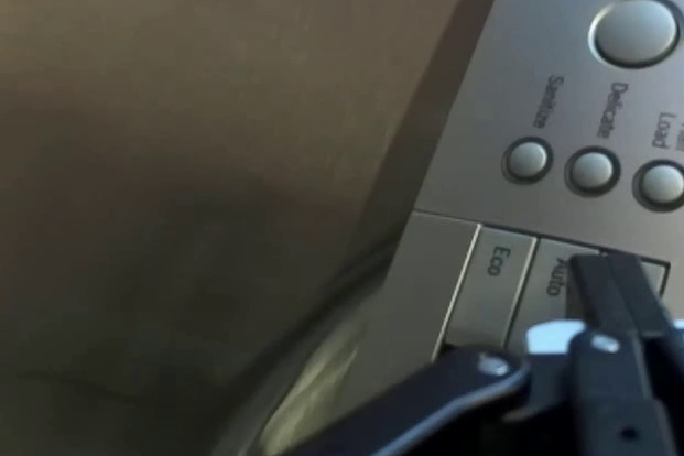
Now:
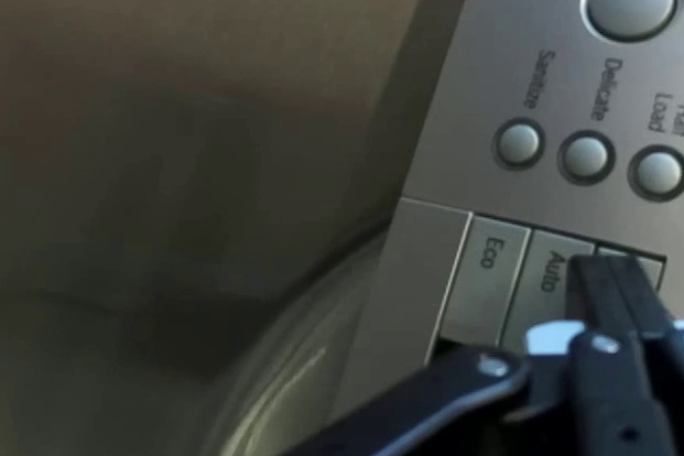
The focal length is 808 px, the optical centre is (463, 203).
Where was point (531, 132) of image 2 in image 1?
[539, 149]
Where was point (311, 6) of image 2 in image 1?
[336, 107]
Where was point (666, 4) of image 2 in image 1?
[670, 34]
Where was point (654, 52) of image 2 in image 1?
[658, 76]
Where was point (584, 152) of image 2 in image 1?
[590, 166]
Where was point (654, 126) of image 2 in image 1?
[658, 142]
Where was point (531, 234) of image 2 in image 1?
[537, 242]
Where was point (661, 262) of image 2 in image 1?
[664, 268]
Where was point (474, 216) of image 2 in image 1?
[482, 227]
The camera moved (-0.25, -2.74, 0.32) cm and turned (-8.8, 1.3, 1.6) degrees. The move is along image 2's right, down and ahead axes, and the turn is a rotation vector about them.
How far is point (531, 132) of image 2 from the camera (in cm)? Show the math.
Same point in image 1: (539, 149)
Lens distortion: small
Corrected for the turn = (539, 149) rotated by (8.8, -1.3, -1.6) degrees = (519, 20)
Parallax in y = 20 - 132 = -112 px
Pixels from centre = 20 - 203 = -183 px
Depth = (focal length × move down - pixels from centre × move ahead) / parallax = (808 × (-2.74) - (-183) × 0.32) / (-112) = (-2213.92 - (-58.56)) / (-112) = -2155.36 / (-112) = 19.2 cm
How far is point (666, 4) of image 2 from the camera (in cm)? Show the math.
Same point in image 1: (670, 34)
Lens distortion: small
Corrected for the turn = (670, 34) rotated by (8.8, -1.3, -1.6) degrees = (653, -105)
Parallax in y = -105 - 4 = -109 px
Pixels from centre = -105 - 203 = -308 px
Depth = (focal length × move down - pixels from centre × move ahead) / parallax = (808 × (-2.74) - (-308) × 0.32) / (-109) = (-2213.92 - (-98.56)) / (-109) = -2115.36 / (-109) = 19.4 cm
